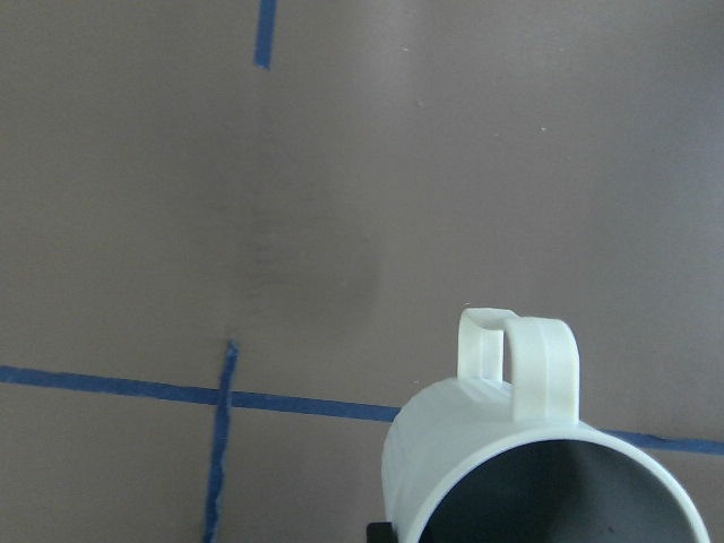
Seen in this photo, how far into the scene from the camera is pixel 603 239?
352mm

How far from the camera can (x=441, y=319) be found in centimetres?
34.1

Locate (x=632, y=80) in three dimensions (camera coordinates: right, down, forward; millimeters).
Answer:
(181, -130, 351)

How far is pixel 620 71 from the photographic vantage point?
34.9 centimetres

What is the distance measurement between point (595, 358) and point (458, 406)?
0.197 metres

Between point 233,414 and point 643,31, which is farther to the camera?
point 643,31

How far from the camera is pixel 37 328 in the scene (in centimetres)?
31.2

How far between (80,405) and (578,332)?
319 millimetres

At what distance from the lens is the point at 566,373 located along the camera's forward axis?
0.167 meters

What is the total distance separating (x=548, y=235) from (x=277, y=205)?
17.7cm

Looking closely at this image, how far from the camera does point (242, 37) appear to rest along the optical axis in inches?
12.58

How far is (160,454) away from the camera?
0.323m

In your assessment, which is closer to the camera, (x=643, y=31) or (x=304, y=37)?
(x=304, y=37)

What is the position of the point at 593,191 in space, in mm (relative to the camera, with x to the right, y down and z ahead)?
(154, -55, 350)

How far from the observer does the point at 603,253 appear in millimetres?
353

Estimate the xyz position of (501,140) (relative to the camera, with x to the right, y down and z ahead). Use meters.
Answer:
(0.090, -0.087, 0.341)

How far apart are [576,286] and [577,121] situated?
0.358 feet

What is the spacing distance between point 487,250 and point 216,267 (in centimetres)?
17.2

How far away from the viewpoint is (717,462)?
1.205 ft

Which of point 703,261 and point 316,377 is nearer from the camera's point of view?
point 316,377

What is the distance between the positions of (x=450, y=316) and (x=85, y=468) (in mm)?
244
